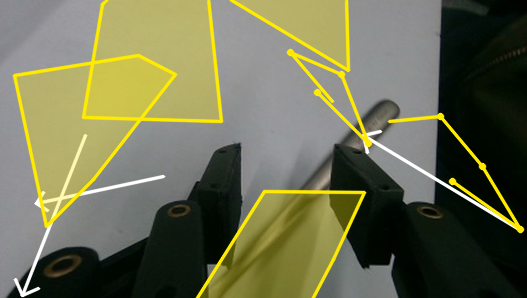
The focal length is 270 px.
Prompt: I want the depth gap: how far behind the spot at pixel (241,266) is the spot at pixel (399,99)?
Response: The spot at pixel (399,99) is farther by 0.045 metres.

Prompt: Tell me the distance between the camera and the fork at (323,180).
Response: 0.124 metres from the camera.

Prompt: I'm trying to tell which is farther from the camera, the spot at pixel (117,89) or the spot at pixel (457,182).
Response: The spot at pixel (457,182) is the more distant one.

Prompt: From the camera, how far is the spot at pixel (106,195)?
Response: Maybe 0.114 metres.

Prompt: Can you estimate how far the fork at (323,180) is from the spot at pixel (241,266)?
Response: About 0.051 metres apart.

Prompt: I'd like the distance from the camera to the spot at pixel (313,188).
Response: Looks like 0.121 metres.

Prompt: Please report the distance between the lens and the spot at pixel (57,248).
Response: It's roughly 0.104 metres from the lens.

